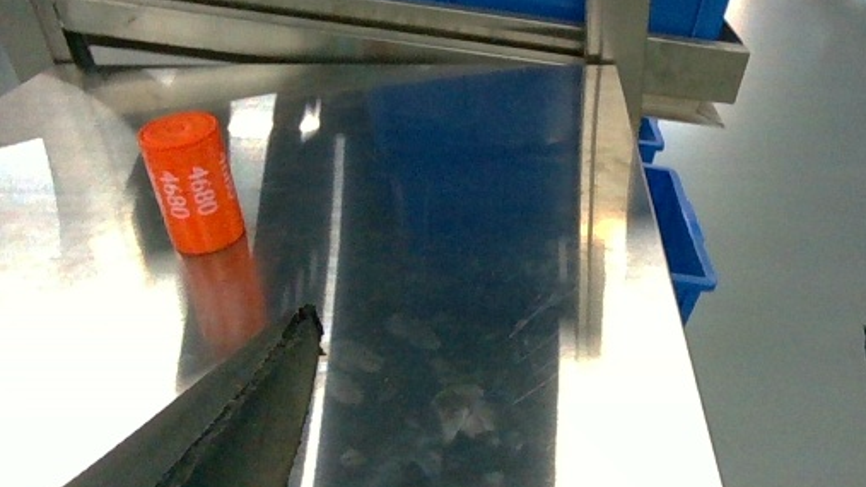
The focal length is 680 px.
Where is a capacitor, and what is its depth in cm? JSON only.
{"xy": [190, 183], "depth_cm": 42.0}
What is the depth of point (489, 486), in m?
0.31
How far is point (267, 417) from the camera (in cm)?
8.6
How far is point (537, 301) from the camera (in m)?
0.42
